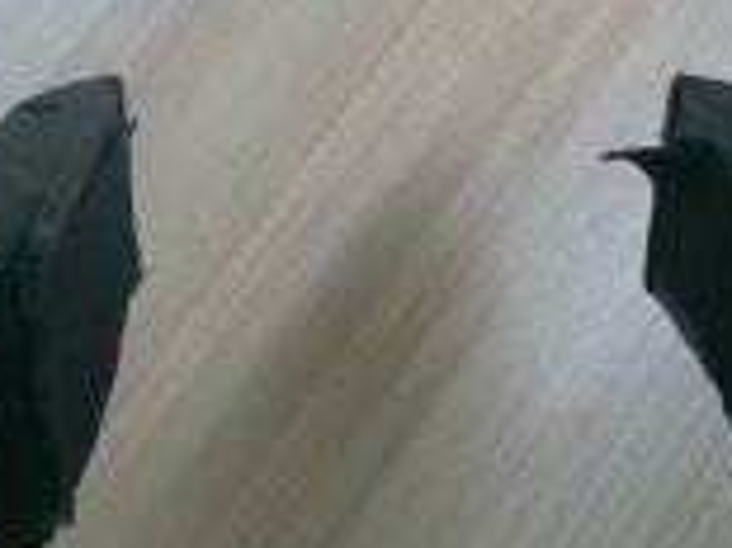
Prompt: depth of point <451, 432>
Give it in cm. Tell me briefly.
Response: Along the camera's viewing axis, point <451, 432> is 14.1cm out.

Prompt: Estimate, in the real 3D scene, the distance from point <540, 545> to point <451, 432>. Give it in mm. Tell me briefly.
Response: A straight line from point <540, 545> to point <451, 432> would be 19mm long.

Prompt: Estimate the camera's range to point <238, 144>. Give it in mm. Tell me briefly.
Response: The distance from the camera to point <238, 144> is 140mm.

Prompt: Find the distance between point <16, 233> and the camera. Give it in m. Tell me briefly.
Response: The camera is separated from point <16, 233> by 0.075m.

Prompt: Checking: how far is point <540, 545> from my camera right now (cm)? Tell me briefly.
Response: The camera is separated from point <540, 545> by 14.2cm.

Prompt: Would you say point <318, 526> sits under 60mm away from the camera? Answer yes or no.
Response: no

